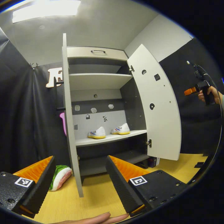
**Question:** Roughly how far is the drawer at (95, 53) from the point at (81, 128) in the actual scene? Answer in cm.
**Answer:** That's roughly 66.4 cm.

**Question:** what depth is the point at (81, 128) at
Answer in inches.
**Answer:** The point at (81, 128) sits about 28.5 in away.

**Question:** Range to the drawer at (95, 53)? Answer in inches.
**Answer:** Depth: 24.8 in.

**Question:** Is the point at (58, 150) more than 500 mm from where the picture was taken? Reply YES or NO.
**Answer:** YES.

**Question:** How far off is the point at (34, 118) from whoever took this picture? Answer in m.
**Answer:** Depth: 0.757 m.

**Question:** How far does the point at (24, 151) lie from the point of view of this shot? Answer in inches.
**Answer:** Estimated at 20.8 in.

